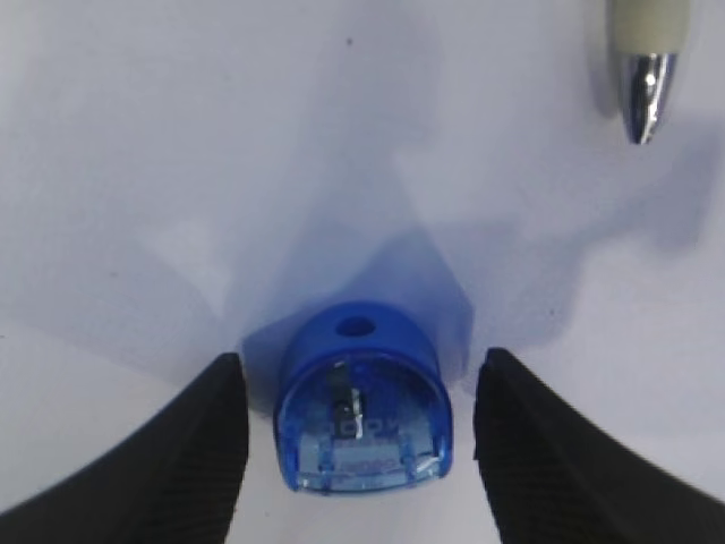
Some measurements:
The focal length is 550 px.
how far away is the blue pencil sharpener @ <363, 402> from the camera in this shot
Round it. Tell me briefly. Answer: Seen from the camera, the blue pencil sharpener @ <363, 402> lies at a depth of 11 cm.
